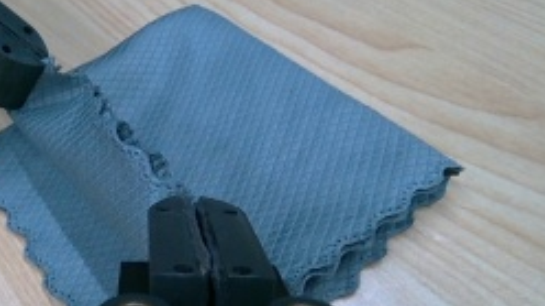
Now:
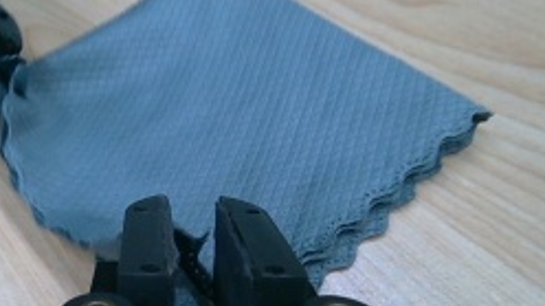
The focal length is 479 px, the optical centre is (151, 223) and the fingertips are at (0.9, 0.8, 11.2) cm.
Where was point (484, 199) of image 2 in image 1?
[456, 255]
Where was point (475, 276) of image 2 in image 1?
out of view
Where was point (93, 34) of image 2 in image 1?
[75, 72]
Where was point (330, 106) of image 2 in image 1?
[304, 154]
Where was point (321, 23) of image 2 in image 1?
[297, 69]
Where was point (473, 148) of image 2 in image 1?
[445, 201]
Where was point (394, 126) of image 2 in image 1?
[367, 176]
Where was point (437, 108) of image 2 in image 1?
[409, 160]
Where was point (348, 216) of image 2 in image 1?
[318, 261]
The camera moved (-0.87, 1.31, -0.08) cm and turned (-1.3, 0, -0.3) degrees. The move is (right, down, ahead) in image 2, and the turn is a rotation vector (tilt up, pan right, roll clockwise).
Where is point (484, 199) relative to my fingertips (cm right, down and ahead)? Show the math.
Match in image 1: (456, 255)
Lens distortion: small
Without the rotation = (456, 255) rotated by (1.3, 0, 0.3) degrees = (455, 246)
Disparity in y = 246 − 199 = 47 px
Pixels from centre = 246 − 223 = 23 px
Depth = (focal length × move down − pixels from centre × move ahead) / disparity = (479 × 1.31 − 23 × (-0.08)) / 47 = (627.49 − (-1.84)) / 47 = 629.33 / 47 = 13.4 cm
Right of the camera = (x − centre x) × depth / focal length = (484 − 151) × 13.4 / 479 = 9.3 cm
Down from the camera = (y − centre y) × depth / focal length = (199 − 223) × 13.4 / 479 = -0.7 cm
From the fingertips = (right, down, depth) − fingertips = (9.3, -0.7, 13.4) − (0.9, 0.8, 11.2) = (8.4, -1.5, 2.2) cm
Would closing now pinch that exact spot? no
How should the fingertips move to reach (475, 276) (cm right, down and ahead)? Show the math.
Match in image 1: out of view, so can't triangulate
Depth by eye ≈ 12.2 cm
Right of the camera = (x − centre x) × depth / focal length = (475 − 151) × 12.2 / 479 = 8.3 cm
Down from the camera = (y − centre y) × depth / focal length = (276 − 223) × 12.2 / 479 = 1.3 cm
From the fingertips = (right, down, depth) − fingertips = (8.3, 1.3, 12.2) − (0.9, 0.8, 11.2) = (7.4, 0.5, 1.0) cm
Would closing now pinch that exact spot? no
